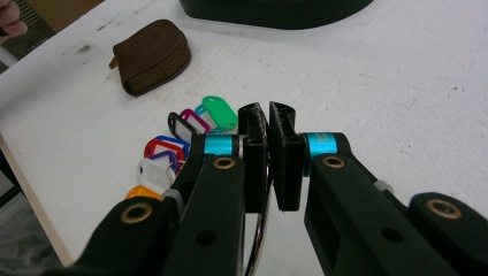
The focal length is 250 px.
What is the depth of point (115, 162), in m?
0.226
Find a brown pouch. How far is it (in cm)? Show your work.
Pixel: (153, 54)
Edge pixels: (121, 75), (185, 36)
Size in the image = sqrt((185 - 121)^2 + (75 - 36)^2) = 75 px
Actual size: about 8.1 cm
Depth = focal length * actual size / size in the image = 250 * 8.1 / 75 = 27.0 cm
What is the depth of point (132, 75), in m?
0.261
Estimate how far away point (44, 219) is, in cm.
21.3
